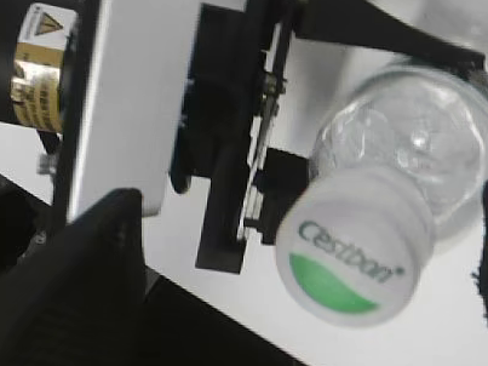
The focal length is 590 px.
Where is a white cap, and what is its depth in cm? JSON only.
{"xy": [355, 241], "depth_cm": 12.2}
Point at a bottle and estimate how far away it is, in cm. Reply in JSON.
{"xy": [406, 156], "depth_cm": 17.9}
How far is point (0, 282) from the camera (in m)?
0.084
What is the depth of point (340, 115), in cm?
18.7
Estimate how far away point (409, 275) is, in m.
0.123
